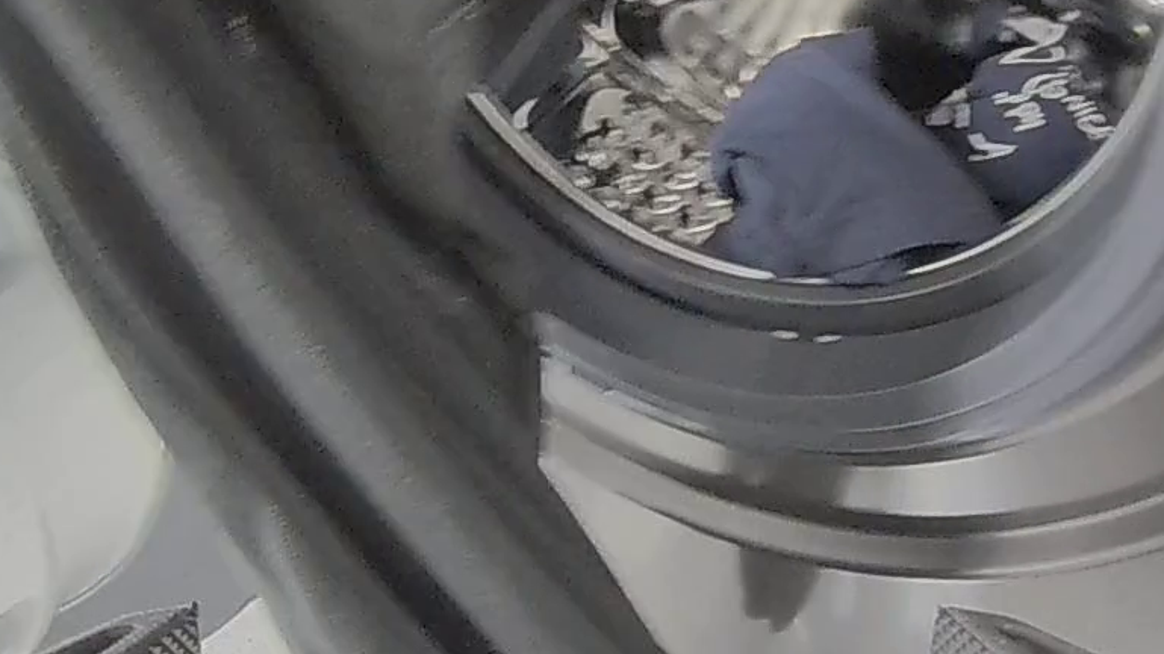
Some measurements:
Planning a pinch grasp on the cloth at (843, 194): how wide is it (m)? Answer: 0.110m
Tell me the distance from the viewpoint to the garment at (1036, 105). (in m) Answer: 0.398m
